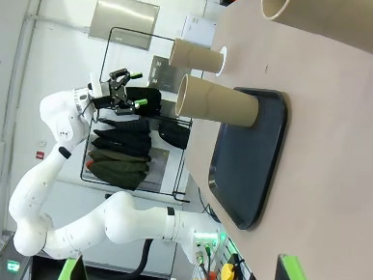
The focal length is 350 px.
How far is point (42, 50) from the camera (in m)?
4.042
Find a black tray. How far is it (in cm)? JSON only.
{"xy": [252, 165], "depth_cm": 66.7}
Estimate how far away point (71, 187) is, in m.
4.469
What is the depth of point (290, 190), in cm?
51.8
